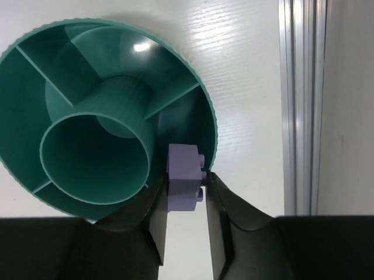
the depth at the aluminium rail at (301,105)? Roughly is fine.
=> 27 cm.
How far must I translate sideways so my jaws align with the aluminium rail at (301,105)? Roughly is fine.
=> 13 cm right.
